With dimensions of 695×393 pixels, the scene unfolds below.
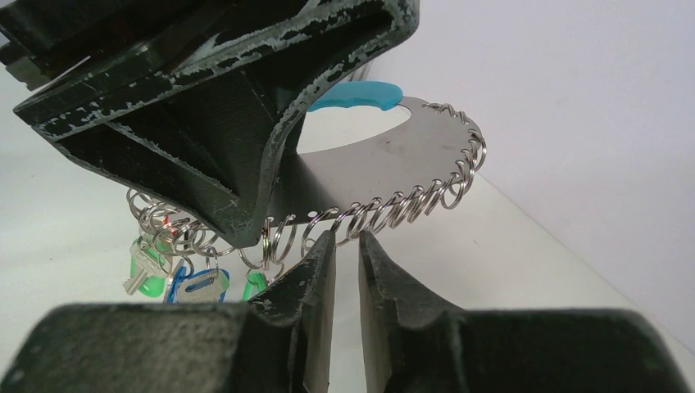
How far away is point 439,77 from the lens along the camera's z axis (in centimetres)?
66.8

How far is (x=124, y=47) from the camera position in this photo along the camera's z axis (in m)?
0.074

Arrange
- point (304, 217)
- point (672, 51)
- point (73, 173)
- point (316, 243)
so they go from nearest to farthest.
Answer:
point (316, 243) < point (304, 217) < point (73, 173) < point (672, 51)

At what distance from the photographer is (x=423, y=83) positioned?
0.698m

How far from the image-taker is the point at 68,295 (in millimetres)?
247

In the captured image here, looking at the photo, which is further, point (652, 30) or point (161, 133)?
point (652, 30)

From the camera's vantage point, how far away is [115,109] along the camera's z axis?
0.083 meters

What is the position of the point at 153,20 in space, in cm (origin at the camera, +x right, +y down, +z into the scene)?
(-4.3, -3.8, 7.5)

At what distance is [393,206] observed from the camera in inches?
5.84

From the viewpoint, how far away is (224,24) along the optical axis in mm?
73

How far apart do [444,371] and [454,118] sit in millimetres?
177

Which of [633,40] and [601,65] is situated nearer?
[633,40]

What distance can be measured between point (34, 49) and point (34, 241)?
26.5 centimetres

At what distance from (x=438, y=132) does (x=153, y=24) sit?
0.463ft

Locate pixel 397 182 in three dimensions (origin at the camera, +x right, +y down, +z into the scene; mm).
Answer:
(20, -6, 157)

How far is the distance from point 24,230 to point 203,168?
267 mm

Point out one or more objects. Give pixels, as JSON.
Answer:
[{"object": "blue tag", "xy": [197, 286]}, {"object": "green tag", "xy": [148, 282]}]

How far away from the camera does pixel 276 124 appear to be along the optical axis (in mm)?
93
